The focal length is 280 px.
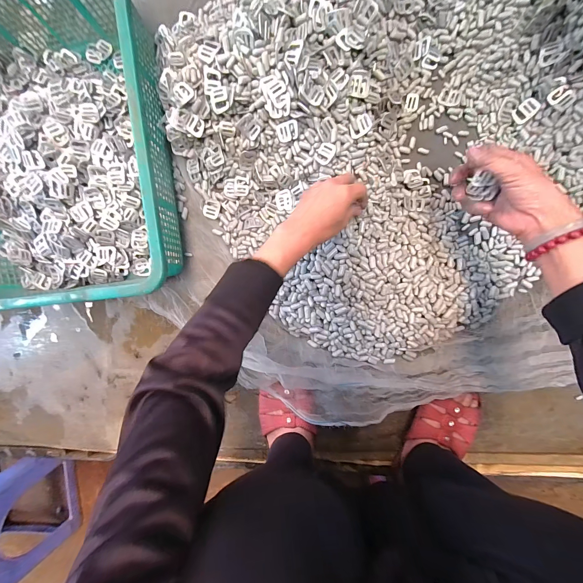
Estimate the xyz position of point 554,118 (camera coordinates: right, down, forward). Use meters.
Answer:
(0.396, -0.260, 0.418)

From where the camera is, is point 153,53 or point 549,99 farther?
point 153,53

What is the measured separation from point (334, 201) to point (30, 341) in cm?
65.3

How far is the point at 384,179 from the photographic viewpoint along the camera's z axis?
44.9 cm

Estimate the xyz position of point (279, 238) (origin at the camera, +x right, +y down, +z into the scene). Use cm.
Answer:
(-1.5, -6.3, 33.0)

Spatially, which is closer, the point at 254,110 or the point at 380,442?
the point at 254,110

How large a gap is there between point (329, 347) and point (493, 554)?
31.2cm

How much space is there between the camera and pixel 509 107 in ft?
1.426

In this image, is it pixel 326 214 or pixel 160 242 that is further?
pixel 160 242

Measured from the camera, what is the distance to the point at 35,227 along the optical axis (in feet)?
1.538

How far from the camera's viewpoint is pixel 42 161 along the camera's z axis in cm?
43.5

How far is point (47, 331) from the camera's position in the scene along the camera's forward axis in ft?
1.804

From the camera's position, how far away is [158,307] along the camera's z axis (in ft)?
1.651

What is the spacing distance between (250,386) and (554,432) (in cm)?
54.1

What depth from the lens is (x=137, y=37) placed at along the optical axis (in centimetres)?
44.8

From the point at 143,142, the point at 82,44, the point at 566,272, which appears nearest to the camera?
the point at 566,272

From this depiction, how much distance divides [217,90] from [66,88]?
0.893 ft

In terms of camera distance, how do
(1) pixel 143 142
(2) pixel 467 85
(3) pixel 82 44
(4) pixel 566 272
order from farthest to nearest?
(3) pixel 82 44 → (2) pixel 467 85 → (1) pixel 143 142 → (4) pixel 566 272

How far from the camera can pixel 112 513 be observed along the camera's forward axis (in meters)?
0.170

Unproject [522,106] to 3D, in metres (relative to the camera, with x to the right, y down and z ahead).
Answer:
(0.356, -0.286, 0.428)

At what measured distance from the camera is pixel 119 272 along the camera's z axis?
0.507 m

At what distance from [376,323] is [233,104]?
0.402 m

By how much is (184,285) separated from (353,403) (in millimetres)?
356
